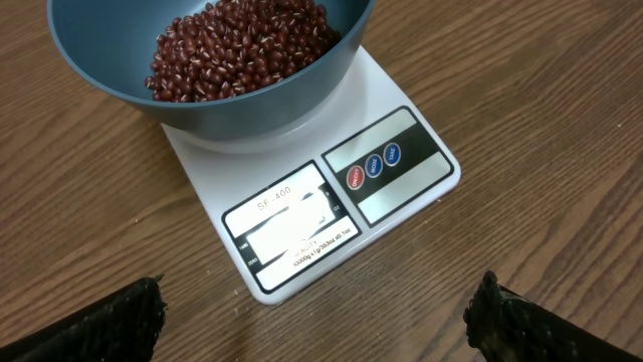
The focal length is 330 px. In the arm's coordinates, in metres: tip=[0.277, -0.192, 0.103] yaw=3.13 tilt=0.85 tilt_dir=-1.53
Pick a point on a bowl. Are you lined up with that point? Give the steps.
Bowl: at (105, 30)
Where the gripper would land if lowered straight down: (331, 308)
Error right in the image ≈ -0.128 m
Error up in the image ≈ 0.147 m
Image right, in the arm's axes = (cos(yaw), sin(yaw)) = (cos(3.13), sin(3.13)) = (-1.000, 0.012)
Image up, in the arm's axes = (-sin(yaw), cos(yaw)) = (-0.012, -1.000)
Move = error right * image right + error up * image up = -0.128 * (-1.000, 0.012) + 0.147 * (-0.012, -1.000) = (0.126, -0.149) m
New position = tip + move = (0.277, -0.192) + (0.126, -0.149) = (0.403, -0.341) m
Length of the move = sqrt(0.126^2 + (-0.149)^2) = 0.195 m
Lined up (within 0.02 m)? 0.195 >= 0.02, so no
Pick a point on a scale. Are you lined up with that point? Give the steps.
Scale: at (306, 189)
Where the gripper would land if lowered straight down: (331, 308)
Error right in the image ≈ -0.015 m
Error up in the image ≈ 0.069 m
Image right, in the arm's axes = (cos(yaw), sin(yaw)) = (cos(3.13), sin(3.13)) = (-1.000, 0.012)
Image up, in the arm's axes = (-sin(yaw), cos(yaw)) = (-0.012, -1.000)
Move = error right * image right + error up * image up = -0.015 * (-1.000, 0.012) + 0.069 * (-0.012, -1.000) = (0.014, -0.069) m
New position = tip + move = (0.277, -0.192) + (0.014, -0.069) = (0.291, -0.261) m
Length of the move = sqrt(0.014^2 + (-0.069)^2) = 0.070 m
Lined up (within 0.02 m)? 0.070 >= 0.02, so no
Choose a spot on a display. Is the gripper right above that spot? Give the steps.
Display: at (291, 224)
Where the gripper would land if lowered straight down: (331, 308)
Error right in the image ≈ -0.024 m
Error up in the image ≈ 0.047 m
Image right, in the arm's axes = (cos(yaw), sin(yaw)) = (cos(3.13), sin(3.13)) = (-1.000, 0.012)
Image up, in the arm's axes = (-sin(yaw), cos(yaw)) = (-0.012, -1.000)
Move = error right * image right + error up * image up = -0.024 * (-1.000, 0.012) + 0.047 * (-0.012, -1.000) = (0.023, -0.047) m
New position = tip + move = (0.277, -0.192) + (0.023, -0.047) = (0.300, -0.239) m
Length of the move = sqrt(0.023^2 + (-0.047)^2) = 0.052 m
Lined up (within 0.02 m)? 0.052 >= 0.02, so no
